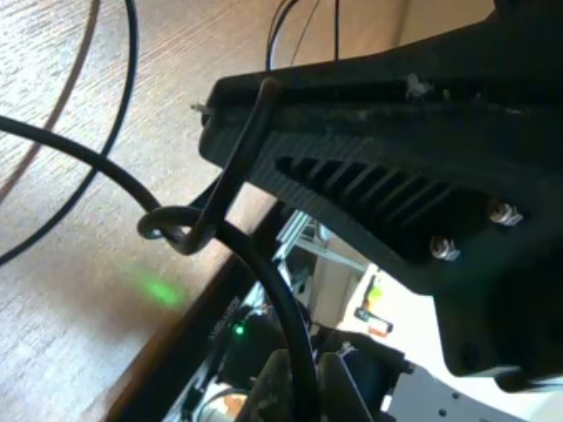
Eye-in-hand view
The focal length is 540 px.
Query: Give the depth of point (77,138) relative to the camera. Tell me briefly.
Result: Somewhere near 229 mm.
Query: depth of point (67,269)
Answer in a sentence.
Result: The depth is 261 mm.
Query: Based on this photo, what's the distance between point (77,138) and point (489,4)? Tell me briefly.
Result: About 634 mm apart.
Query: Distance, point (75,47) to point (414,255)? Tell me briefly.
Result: Somewhere around 152 mm.
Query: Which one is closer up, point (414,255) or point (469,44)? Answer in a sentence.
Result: That would be point (469,44).
